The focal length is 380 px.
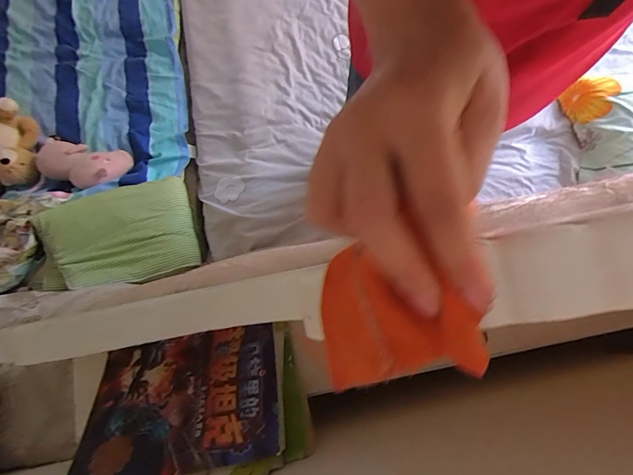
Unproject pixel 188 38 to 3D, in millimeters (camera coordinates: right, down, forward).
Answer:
(-425, -661, 1268)

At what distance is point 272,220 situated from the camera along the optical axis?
102.9cm

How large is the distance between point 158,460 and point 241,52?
3.715 feet

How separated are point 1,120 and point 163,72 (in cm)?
49.1

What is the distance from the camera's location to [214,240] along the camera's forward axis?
105.6 cm

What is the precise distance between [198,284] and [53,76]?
1341 mm

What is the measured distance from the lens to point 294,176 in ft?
3.522

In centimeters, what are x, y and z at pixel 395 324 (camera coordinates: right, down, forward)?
(3.3, 3.6, 16.0)

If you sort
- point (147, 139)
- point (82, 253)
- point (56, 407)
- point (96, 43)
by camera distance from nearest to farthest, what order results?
point (56, 407) < point (82, 253) < point (147, 139) < point (96, 43)

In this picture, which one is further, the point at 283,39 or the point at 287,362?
the point at 283,39

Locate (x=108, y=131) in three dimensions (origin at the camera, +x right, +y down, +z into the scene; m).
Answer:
(-0.661, -0.337, 1.214)

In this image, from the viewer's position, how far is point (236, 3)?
1.244 m

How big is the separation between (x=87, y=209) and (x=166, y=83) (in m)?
0.481

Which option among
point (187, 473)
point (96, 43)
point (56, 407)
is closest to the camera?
point (187, 473)

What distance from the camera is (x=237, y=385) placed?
42.0cm

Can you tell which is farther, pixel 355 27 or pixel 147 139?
pixel 147 139

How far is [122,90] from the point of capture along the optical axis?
1.241m

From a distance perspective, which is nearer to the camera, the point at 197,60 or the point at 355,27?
the point at 355,27

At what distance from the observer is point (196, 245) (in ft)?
3.478

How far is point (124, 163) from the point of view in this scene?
3.713 ft

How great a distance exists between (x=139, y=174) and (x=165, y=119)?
0.207 metres

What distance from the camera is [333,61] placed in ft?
3.940

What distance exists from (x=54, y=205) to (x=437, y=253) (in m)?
1.175
